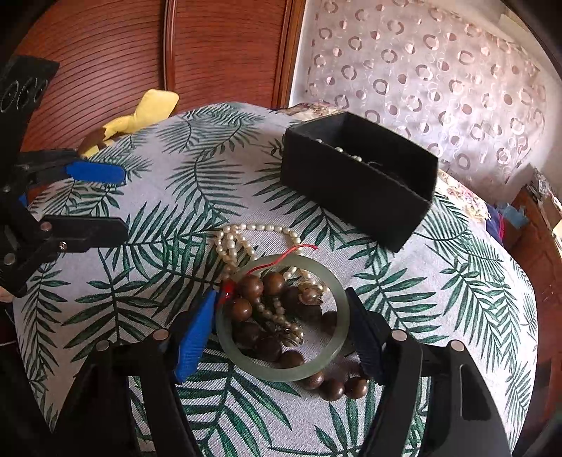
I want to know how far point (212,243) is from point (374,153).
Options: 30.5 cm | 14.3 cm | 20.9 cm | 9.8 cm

20.9 cm

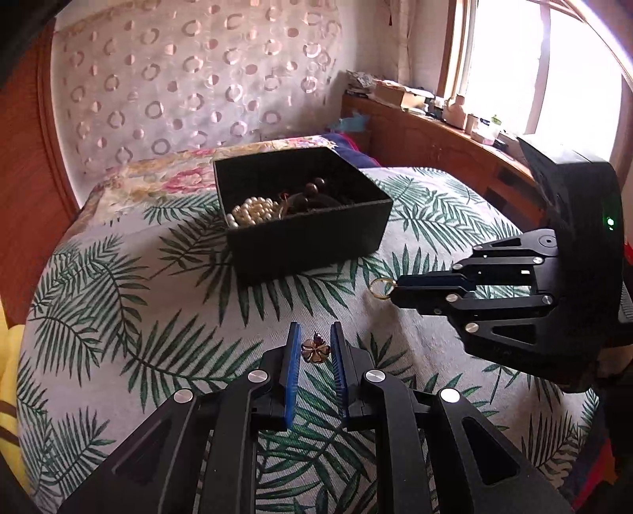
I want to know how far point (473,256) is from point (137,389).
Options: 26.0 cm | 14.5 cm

26.0 cm

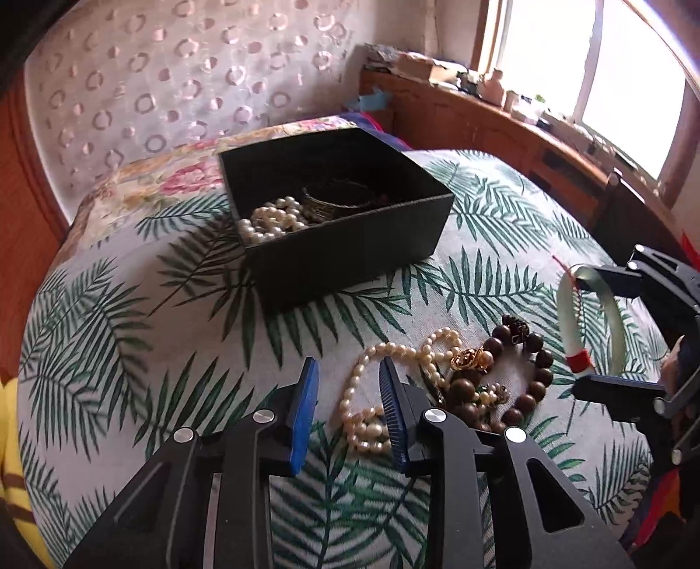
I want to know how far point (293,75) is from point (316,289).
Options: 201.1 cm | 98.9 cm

201.1 cm

